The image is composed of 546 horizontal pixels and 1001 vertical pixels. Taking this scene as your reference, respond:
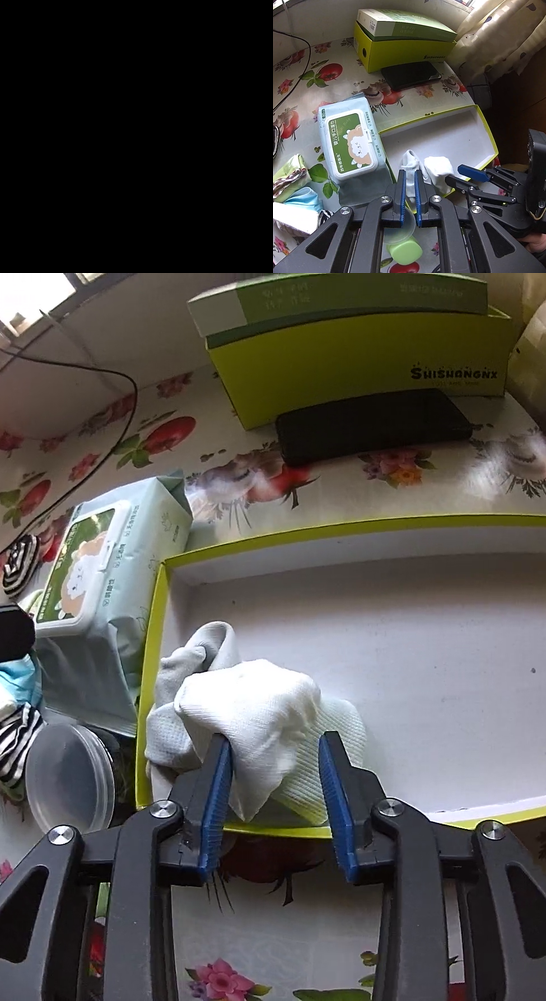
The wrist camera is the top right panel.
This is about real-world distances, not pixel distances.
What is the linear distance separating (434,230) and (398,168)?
0.158m

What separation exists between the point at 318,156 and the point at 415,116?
0.219 m

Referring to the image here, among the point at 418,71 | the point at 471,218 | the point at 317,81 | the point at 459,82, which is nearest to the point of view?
the point at 471,218

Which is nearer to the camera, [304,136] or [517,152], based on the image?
[304,136]

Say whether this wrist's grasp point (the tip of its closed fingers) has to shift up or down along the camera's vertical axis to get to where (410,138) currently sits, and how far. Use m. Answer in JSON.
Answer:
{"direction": "up", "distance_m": 0.035}

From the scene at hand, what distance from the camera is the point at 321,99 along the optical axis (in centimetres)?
22.9

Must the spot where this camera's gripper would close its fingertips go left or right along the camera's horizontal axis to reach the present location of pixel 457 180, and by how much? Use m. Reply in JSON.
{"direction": "right", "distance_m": 0.071}

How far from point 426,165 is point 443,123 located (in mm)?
127

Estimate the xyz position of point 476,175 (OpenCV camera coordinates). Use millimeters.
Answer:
(110, 64, 186)

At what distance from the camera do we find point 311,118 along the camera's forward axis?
0.689 feet

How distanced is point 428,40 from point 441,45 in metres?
0.063

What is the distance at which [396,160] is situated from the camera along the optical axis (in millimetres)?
241

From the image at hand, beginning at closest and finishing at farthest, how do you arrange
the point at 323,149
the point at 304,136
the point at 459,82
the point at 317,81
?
1. the point at 323,149
2. the point at 304,136
3. the point at 317,81
4. the point at 459,82

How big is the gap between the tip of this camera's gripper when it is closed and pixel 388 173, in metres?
0.062

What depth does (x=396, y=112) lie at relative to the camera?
0.275 metres

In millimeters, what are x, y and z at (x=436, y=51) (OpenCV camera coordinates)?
(81, -255, 323)

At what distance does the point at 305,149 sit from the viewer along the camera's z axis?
190 mm

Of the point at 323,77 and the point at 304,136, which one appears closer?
the point at 304,136

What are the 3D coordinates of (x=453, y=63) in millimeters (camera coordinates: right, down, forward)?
(162, -267, 401)

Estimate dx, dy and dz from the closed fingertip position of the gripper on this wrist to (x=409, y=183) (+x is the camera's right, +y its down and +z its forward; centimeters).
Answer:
(0.2, 3.3, 6.2)

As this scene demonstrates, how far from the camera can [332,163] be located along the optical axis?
14.8cm

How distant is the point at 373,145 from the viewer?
0.175 metres

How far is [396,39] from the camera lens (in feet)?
0.720

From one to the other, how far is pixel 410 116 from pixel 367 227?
9.70 inches

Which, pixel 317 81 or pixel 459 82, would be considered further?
pixel 459 82

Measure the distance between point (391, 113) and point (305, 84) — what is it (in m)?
0.240

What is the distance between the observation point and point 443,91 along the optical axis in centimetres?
34.2
